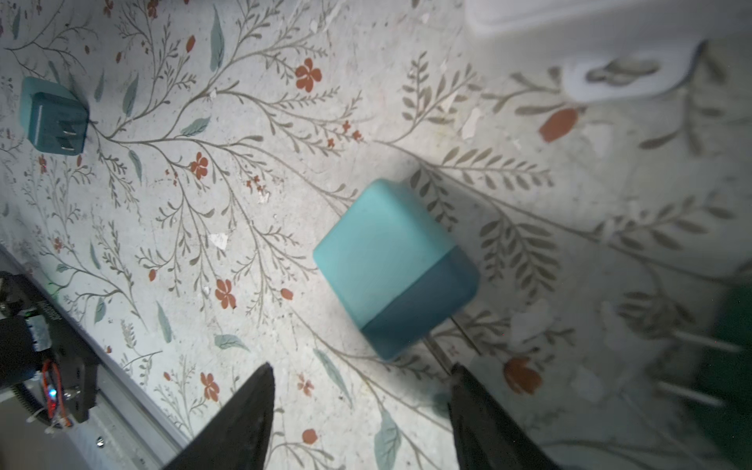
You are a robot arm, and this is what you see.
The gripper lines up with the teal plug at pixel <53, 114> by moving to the left.
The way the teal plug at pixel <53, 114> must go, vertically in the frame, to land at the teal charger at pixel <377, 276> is down.
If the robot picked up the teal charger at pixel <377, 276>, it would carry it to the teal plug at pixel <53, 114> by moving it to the left in the frame.
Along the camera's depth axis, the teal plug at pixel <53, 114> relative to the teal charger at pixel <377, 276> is farther.
